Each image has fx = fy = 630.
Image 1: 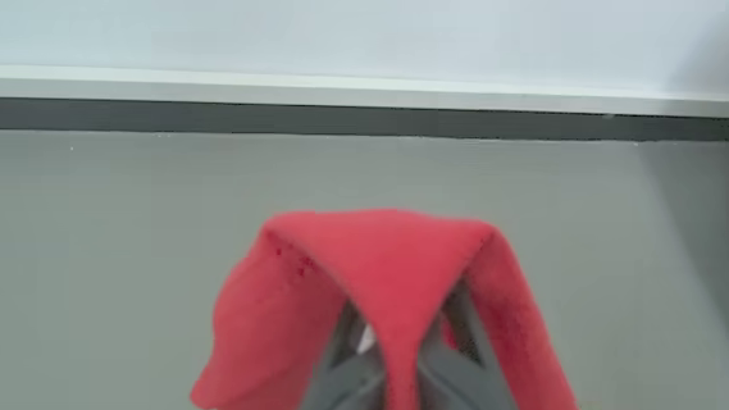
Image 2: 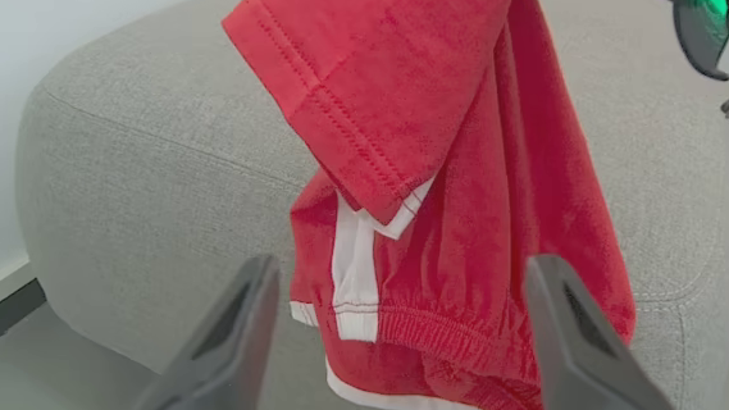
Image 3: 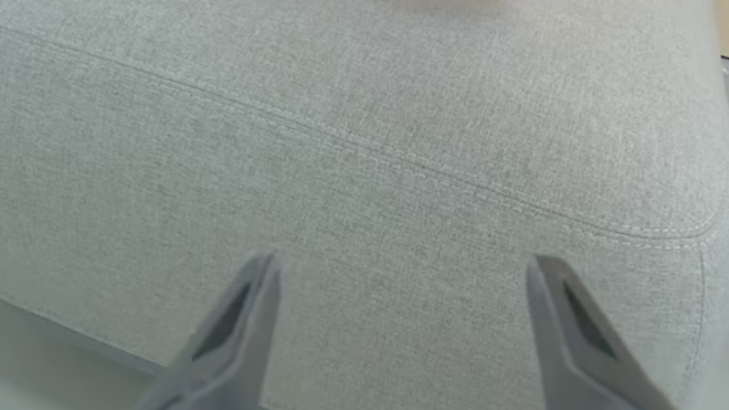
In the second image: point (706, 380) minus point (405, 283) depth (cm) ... 16.8
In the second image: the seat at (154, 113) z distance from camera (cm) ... 44.3
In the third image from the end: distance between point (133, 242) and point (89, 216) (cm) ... 4.6
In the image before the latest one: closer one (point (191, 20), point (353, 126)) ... point (353, 126)
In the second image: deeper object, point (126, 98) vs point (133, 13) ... point (133, 13)
